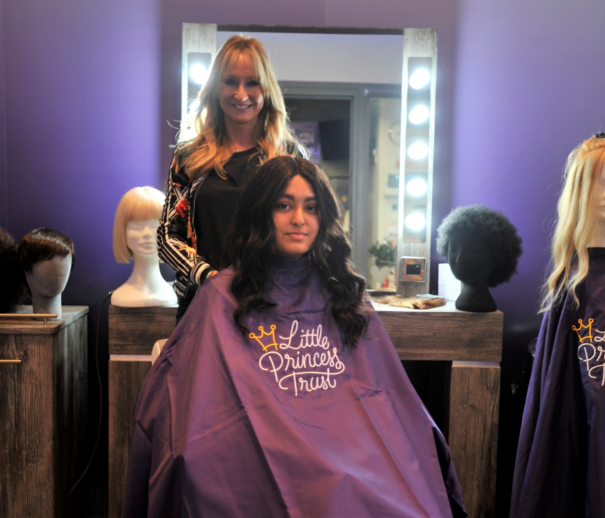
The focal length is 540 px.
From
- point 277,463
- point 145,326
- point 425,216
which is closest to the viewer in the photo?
point 277,463

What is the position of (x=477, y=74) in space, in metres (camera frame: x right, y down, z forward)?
(0.74, -0.78, 2.26)

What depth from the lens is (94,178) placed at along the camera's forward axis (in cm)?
217

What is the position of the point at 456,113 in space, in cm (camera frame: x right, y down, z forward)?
(66, -63, 231)

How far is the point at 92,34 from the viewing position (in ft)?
7.07

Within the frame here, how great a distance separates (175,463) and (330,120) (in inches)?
62.7

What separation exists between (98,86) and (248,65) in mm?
976

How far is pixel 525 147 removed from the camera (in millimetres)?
2174

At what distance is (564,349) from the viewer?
154 centimetres

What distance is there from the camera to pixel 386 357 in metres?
1.31

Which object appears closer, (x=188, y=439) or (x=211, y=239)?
(x=188, y=439)

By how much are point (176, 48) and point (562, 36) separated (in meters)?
1.57

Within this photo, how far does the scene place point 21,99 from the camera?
212 cm

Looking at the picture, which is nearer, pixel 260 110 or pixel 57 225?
pixel 260 110

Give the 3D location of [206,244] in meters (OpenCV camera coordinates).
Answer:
(-0.28, -0.04, 1.56)

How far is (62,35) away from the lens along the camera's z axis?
6.98ft

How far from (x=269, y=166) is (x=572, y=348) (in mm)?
1013

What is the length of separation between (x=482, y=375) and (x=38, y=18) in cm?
219

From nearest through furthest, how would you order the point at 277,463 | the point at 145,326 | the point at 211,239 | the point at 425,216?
the point at 277,463, the point at 211,239, the point at 145,326, the point at 425,216

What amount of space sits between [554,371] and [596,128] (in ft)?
3.48

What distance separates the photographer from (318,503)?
96 centimetres

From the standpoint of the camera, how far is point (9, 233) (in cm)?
213

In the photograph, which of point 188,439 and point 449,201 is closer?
point 188,439
